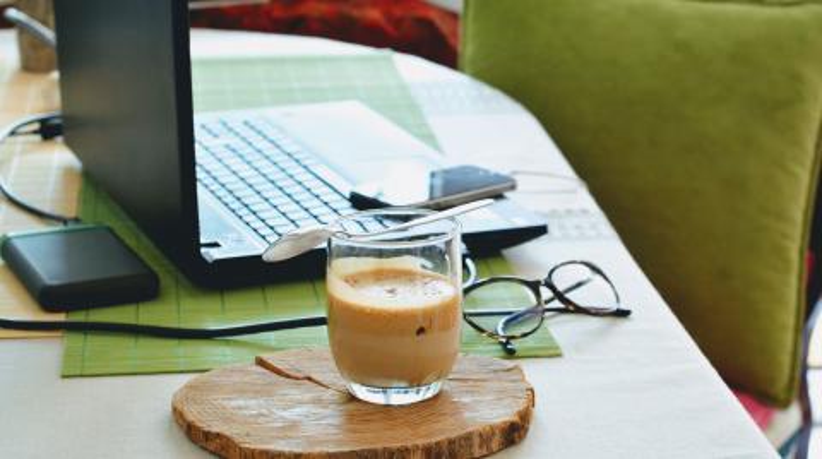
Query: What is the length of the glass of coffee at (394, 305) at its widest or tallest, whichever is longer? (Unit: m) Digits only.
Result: 0.11
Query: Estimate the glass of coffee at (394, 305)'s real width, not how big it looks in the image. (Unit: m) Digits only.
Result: 0.07
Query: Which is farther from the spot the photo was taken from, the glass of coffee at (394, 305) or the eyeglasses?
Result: eyeglasses
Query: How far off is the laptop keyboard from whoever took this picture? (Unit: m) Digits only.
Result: 1.45
